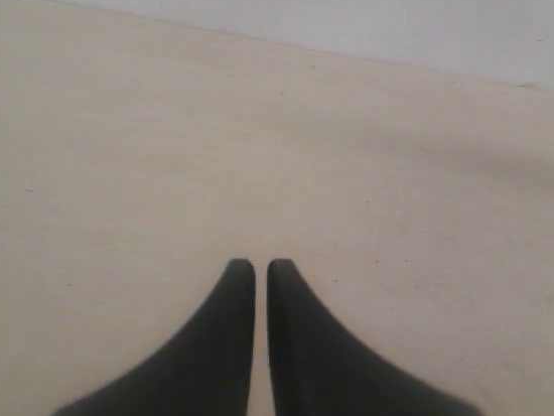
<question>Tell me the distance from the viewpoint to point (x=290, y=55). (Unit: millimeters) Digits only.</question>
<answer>599</answer>
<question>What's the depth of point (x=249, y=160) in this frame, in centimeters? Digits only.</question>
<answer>42.2</answer>
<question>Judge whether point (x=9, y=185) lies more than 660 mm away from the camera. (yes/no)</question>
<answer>No</answer>
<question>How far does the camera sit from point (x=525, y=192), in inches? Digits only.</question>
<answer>18.7</answer>
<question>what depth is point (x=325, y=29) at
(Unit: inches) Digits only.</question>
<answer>23.9</answer>
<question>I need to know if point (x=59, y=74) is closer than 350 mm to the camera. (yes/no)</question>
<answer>No</answer>
